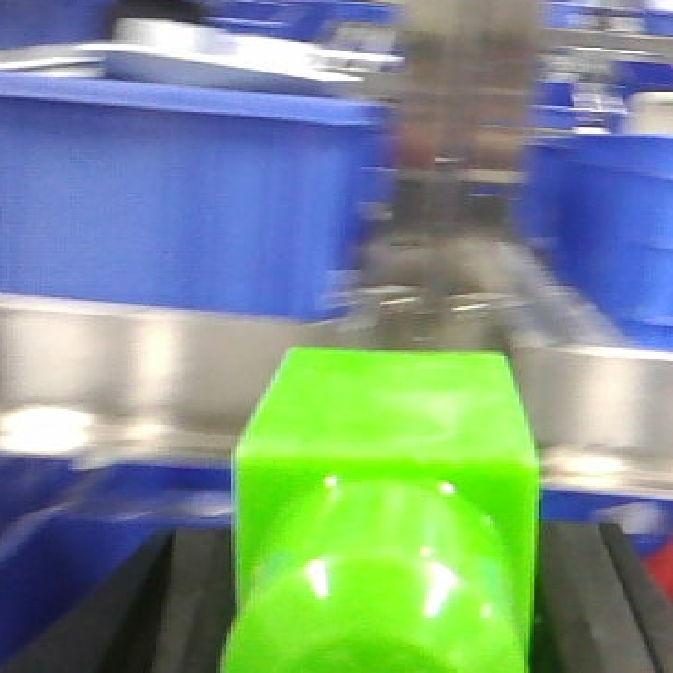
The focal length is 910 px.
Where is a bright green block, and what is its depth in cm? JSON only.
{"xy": [382, 477], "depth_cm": 9.3}
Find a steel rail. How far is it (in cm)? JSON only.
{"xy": [81, 369], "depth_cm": 61.2}
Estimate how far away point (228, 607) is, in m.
0.10
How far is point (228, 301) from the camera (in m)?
0.63
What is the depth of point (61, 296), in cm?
62.6
